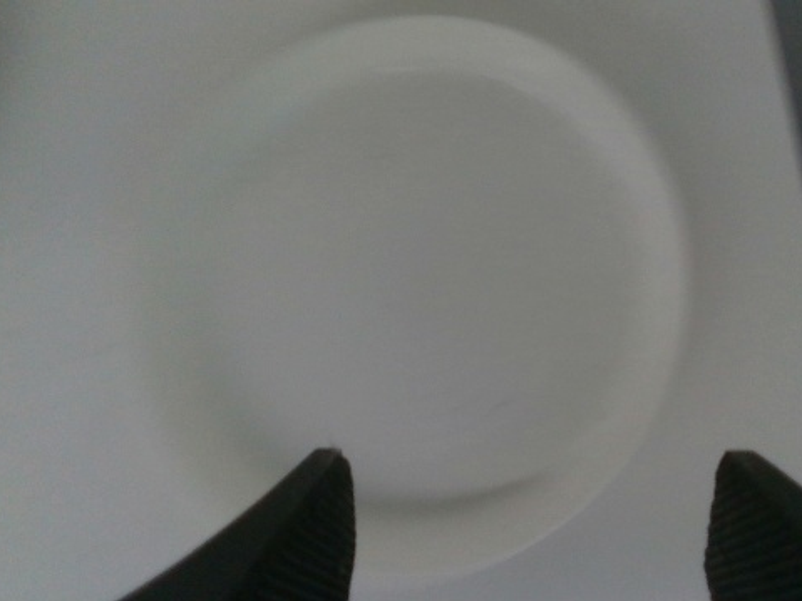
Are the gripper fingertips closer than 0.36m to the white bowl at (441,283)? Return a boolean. True
